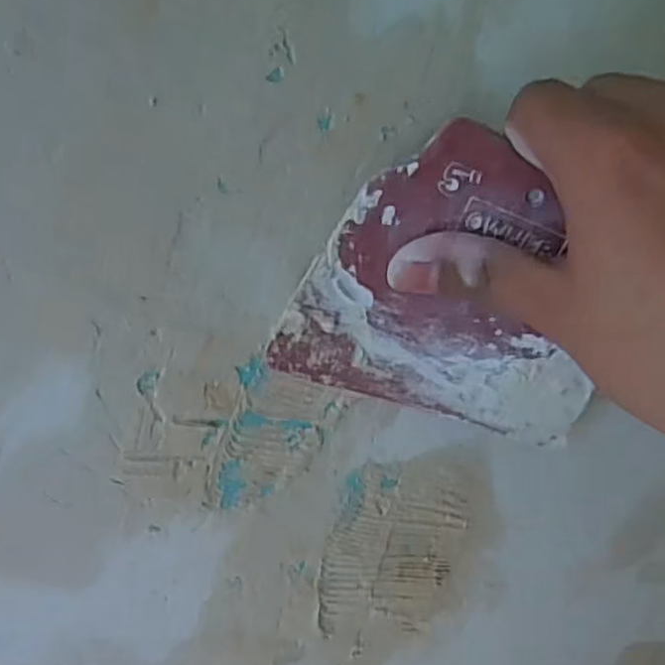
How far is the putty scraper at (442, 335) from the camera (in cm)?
24.5
